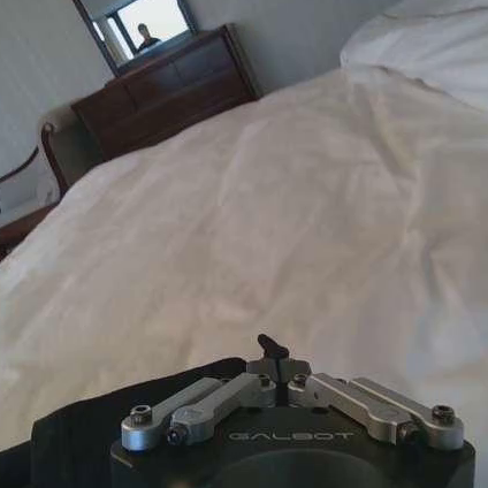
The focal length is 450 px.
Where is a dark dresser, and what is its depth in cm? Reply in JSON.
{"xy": [198, 79], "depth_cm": 289.9}
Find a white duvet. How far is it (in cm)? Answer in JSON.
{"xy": [428, 243], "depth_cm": 39.4}
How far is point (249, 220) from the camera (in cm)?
62.8
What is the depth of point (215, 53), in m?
2.81
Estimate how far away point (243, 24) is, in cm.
314.4
